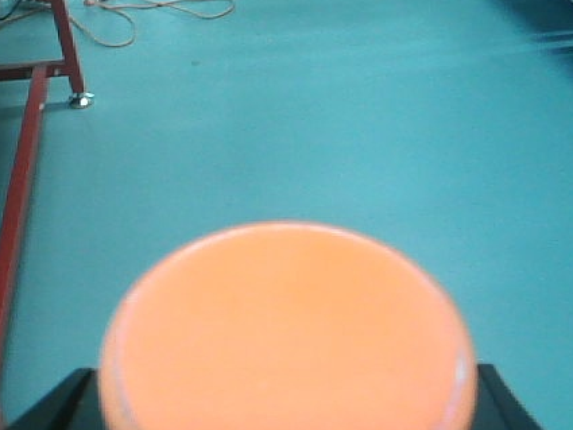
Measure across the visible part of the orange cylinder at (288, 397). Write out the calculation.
True span ≈ 4.8 cm
Endpoints: (101, 397), (475, 397)
Span in the image = 475 - 101 = 374 px
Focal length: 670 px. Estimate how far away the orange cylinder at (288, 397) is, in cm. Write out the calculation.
Depth = focal length * true span / span in the image = 670 * 4.8 / 374 = 8.6 cm
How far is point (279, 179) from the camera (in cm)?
179.9
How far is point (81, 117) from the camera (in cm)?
202.3
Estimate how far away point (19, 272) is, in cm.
155.5
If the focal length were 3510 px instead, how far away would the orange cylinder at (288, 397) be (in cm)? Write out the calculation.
Depth = focal length * true span / span in the image = 3510 * 4.8 / 374 = 45.0 cm
